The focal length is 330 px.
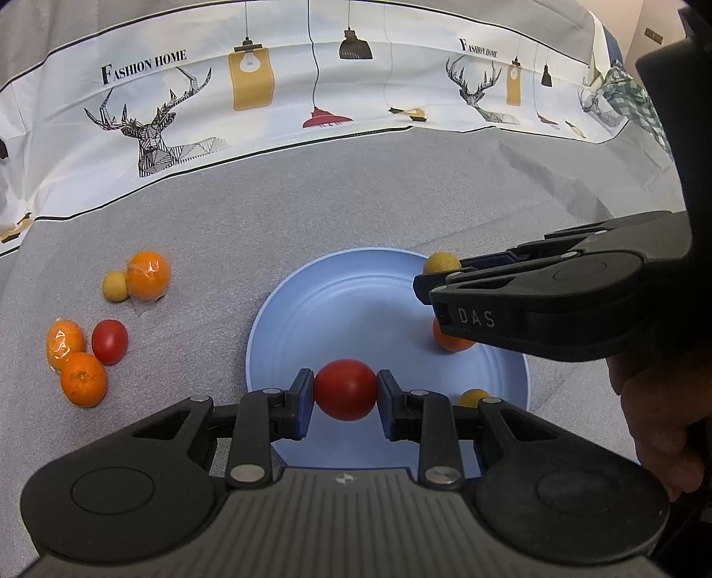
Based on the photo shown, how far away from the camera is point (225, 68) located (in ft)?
1.202

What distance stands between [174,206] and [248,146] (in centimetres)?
13.6

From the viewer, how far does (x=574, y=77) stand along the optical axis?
26.64 inches

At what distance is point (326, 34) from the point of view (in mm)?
394

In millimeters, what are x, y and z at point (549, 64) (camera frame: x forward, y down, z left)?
(615, -644, -554)

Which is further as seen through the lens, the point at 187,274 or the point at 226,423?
the point at 187,274

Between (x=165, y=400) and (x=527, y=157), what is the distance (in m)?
0.554

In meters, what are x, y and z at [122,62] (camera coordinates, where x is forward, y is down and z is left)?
(0.280, -0.317, 0.305)

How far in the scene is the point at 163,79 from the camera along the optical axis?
336 millimetres

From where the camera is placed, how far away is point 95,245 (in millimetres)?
260

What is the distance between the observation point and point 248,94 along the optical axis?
15.58 inches

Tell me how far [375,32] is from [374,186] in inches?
12.67

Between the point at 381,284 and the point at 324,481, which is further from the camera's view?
the point at 381,284

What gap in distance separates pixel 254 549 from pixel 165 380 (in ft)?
0.661

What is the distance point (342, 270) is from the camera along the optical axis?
0.264 metres

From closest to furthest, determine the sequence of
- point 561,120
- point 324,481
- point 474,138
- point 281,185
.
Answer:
point 324,481, point 281,185, point 474,138, point 561,120

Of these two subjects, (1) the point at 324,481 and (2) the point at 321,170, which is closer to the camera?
(1) the point at 324,481

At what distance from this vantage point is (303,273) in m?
0.244

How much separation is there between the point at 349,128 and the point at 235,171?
184mm

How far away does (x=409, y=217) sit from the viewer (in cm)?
33.5

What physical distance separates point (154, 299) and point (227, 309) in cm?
6.3

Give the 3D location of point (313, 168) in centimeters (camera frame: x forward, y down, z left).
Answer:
(36.5, -15.0, 4.1)

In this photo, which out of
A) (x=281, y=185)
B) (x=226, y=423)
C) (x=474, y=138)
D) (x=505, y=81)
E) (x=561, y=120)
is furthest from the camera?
(x=561, y=120)
